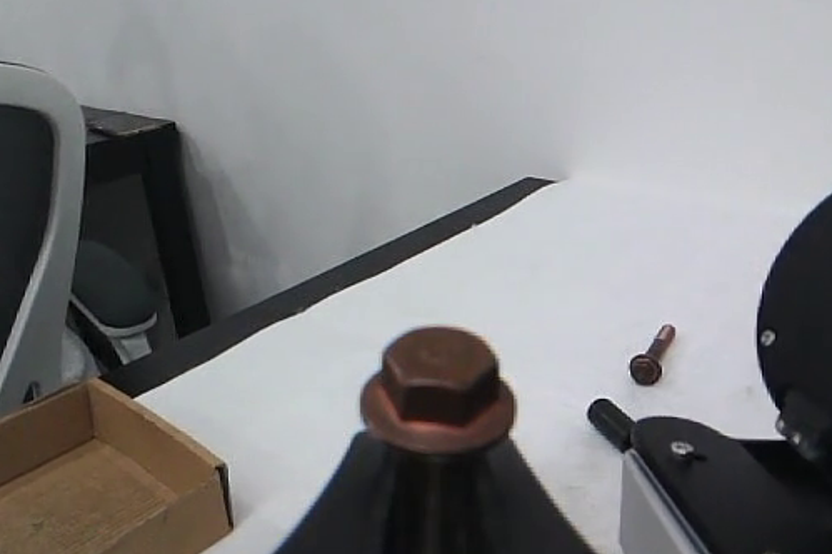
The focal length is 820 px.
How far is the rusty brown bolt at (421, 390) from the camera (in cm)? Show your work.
Real size: about 1.8 cm
Edges: (364, 390), (509, 390)
Apparent size = 509 - 364 = 145 px
Depth = focal length * real size / apparent size = 820 * 1.8 / 145 = 10.2 cm
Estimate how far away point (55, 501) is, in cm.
47.1
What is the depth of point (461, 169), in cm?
98.9
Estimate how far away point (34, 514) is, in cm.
46.2
